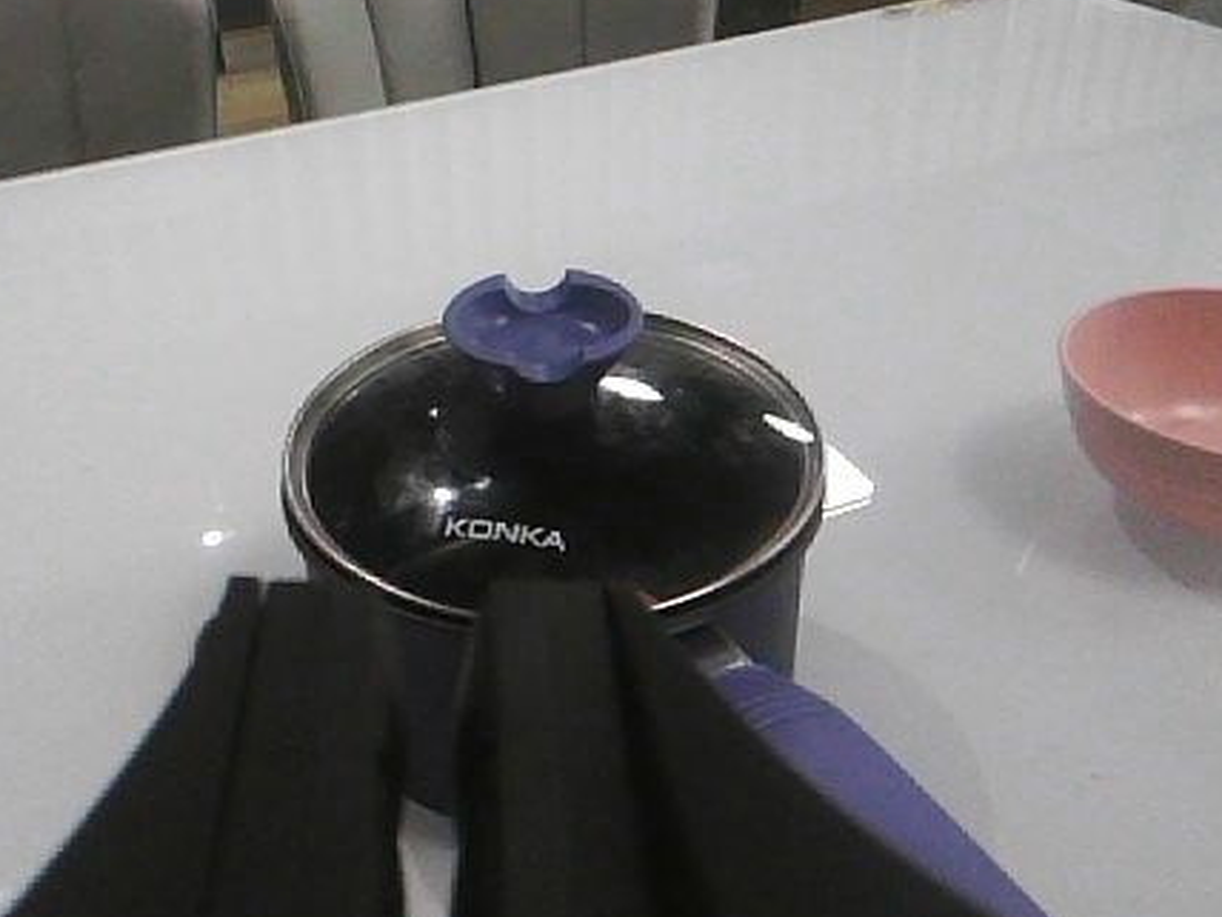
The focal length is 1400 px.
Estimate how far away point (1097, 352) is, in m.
0.56
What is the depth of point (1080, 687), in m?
0.47
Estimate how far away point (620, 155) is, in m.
0.91
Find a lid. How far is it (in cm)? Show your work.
Pixel: (558, 432)
Edges: (288, 455), (818, 433)
Size in the image = sqrt((818 - 288)^2 + (455 - 433)^2) = 530 px
Real size ≈ 17.1 cm
Distance = focal length * real size / size in the image = 1400 * 17.1 / 530 = 45.2 cm
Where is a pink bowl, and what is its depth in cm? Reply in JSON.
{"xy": [1206, 389], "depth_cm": 55.9}
